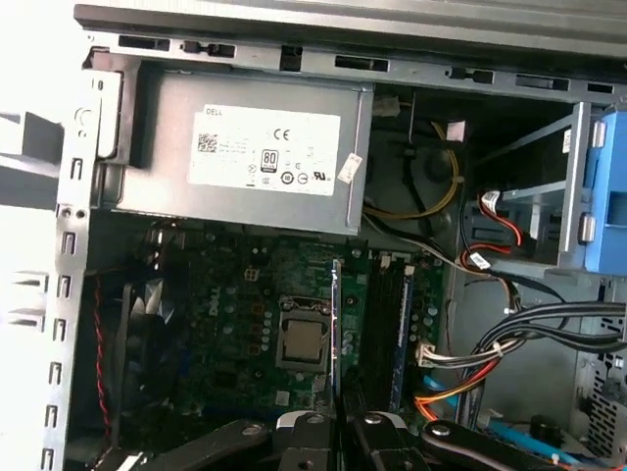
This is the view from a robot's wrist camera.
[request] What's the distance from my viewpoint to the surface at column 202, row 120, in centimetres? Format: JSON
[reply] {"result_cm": 20.6}
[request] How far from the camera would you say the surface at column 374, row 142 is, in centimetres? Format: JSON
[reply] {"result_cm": 35.5}
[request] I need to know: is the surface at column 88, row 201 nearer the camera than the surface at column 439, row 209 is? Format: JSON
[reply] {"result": true}
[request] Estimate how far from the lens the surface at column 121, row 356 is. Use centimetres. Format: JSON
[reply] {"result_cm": 20.7}
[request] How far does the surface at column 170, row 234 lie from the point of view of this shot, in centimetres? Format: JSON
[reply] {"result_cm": 31.5}
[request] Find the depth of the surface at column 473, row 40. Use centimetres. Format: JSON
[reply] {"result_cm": 18.8}
